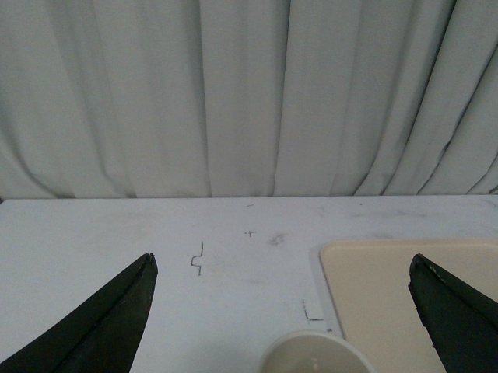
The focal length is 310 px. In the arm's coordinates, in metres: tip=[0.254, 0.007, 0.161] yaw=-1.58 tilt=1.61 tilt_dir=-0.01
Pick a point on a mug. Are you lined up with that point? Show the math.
Mug: at (314, 354)
Spot straight below the gripper: below the picture
Gap right in the picture ≈ 0.053 m
Gap up in the picture ≈ 0.091 m
Picture right, in the arm's axes = (cos(yaw), sin(yaw)) = (cos(-1.58), sin(-1.58)) = (-0.009, -1.000)
Picture up, in the arm's axes = (-sin(yaw), cos(yaw)) = (1.000, -0.009)
Move = gap right · picture right + gap up · picture up = 0.053 · (-0.009, -1.000) + 0.091 · (1.000, -0.009) = (0.091, -0.054) m
Goal = tip + move = (0.254, 0.007) + (0.091, -0.054) = (0.345, -0.047) m
Distance to move = √(0.091² + (-0.054)²) = 0.106 m
Lined up (within 0.02 m)? 0.106 ≥ 0.02, so no
